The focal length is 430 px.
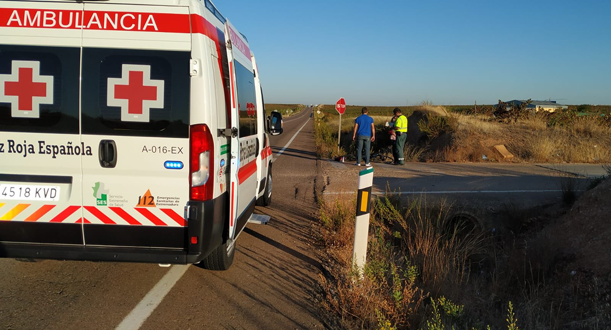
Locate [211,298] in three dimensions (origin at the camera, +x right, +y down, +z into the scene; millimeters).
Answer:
(-900, 1280, 4137)

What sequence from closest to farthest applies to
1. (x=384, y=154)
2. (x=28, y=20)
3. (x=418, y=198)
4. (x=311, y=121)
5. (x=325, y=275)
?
(x=28, y=20) → (x=325, y=275) → (x=418, y=198) → (x=384, y=154) → (x=311, y=121)

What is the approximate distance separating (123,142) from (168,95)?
21.2 inches

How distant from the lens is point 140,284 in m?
4.41

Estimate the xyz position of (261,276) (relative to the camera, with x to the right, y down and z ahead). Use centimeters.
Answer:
(-49, 122, 474)

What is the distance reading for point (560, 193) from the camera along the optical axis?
356 inches

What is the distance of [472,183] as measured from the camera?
10148 millimetres

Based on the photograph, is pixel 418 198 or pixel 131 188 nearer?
pixel 131 188

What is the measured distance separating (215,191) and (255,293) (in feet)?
3.89

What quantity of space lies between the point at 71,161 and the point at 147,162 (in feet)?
2.08

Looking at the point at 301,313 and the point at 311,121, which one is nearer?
the point at 301,313

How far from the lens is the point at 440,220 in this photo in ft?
23.4

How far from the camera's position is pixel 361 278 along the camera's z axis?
4105 millimetres

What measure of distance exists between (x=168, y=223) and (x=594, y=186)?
7.10 meters

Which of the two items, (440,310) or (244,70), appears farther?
(244,70)

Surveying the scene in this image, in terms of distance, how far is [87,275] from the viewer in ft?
15.0

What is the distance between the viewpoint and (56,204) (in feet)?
12.0

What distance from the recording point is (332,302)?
3955mm

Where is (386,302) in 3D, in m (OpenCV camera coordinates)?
(0.70, 1.19, 3.72)

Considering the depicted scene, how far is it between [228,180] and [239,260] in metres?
1.51

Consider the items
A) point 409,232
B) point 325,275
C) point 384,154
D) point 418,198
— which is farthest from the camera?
point 384,154

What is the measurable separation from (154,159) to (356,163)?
10659mm

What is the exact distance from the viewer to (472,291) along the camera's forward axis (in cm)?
460
